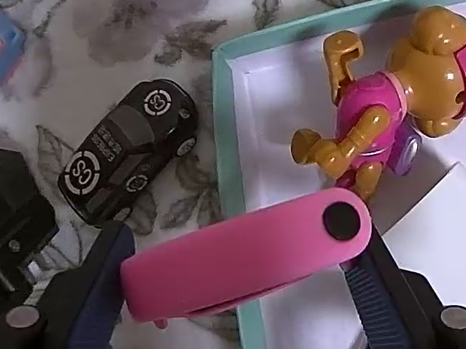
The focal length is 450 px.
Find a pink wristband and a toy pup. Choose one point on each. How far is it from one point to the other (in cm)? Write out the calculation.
Pink wristband: at (207, 271), depth ~ 8.4 cm
Toy pup: at (438, 73), depth ~ 13.1 cm
Gap in the image plane ~ 8.2 cm
Depth gap = 13.1 - 8.4 = 4.7 cm
Distance = sqrt(gap in the image plane**2 + depth gap**2) = sqrt(8.2**2 + 4.7**2) = 9.5 cm
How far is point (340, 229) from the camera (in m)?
0.087
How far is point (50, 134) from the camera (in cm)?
22.2
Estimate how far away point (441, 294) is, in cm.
12.6
